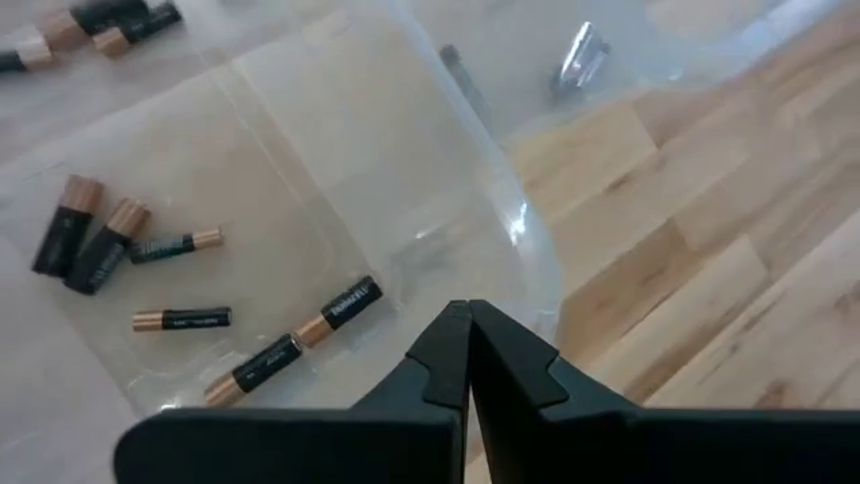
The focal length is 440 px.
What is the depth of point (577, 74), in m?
0.29
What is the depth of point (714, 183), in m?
0.32
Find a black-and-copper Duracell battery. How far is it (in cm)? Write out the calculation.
Location: (82, 195)
Edges: (48, 274), (88, 179)
Size in pixels = sqrt((88 - 48)^2 + (274 - 179)^2) = 103 px
Physical size ≈ 5.0 cm
Depth = focal length * physical size / size in pixels = 440 * 5.0 / 103 = 21.4 cm
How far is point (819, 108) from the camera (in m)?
0.35
